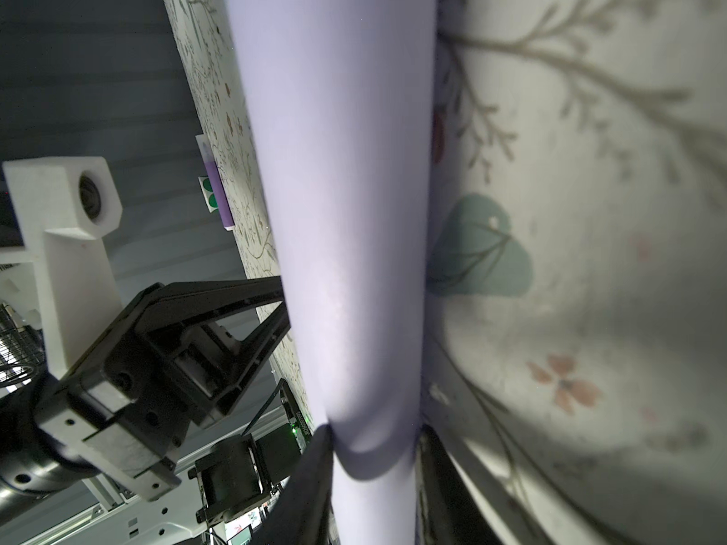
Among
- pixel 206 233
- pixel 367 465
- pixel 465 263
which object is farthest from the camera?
pixel 206 233

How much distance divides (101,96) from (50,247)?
47.8 centimetres

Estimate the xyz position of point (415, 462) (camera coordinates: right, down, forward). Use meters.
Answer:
(0.016, 0.052, 0.090)

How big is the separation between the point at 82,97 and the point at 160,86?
0.100 meters

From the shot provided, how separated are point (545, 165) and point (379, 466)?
0.254 feet

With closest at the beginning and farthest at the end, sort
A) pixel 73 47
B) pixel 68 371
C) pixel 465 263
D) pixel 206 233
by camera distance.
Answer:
pixel 465 263 < pixel 68 371 < pixel 73 47 < pixel 206 233

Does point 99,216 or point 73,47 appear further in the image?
point 73,47

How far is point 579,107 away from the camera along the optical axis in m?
0.036

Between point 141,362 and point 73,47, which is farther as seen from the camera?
point 73,47

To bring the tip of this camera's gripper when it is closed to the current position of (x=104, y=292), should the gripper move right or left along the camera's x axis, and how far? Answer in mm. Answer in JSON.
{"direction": "left", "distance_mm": 133}

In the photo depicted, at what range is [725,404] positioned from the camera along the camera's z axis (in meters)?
0.032

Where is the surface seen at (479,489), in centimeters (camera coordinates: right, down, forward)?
(3.2, 5.6, 8.4)

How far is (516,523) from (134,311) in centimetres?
16.5

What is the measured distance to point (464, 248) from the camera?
61 millimetres

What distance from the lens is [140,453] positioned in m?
0.131

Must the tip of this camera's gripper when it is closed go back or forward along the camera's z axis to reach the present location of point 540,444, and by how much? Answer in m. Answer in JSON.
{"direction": "back", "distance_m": 0.038}

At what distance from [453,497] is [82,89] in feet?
2.095

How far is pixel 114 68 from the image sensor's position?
18.04 inches

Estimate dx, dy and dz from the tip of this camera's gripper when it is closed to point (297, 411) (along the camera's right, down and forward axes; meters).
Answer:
(-0.107, 0.154, 0.394)

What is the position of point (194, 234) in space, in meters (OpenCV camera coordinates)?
(-0.315, -0.068, 0.589)

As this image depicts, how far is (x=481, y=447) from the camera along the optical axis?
0.251 ft

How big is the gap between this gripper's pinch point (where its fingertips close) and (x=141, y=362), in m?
0.105

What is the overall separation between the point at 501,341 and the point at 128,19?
635 millimetres

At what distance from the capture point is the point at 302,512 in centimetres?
6.5

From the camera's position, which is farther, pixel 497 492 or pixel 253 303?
pixel 253 303

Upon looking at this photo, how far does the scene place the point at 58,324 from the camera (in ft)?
0.429

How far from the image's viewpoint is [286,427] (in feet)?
1.578
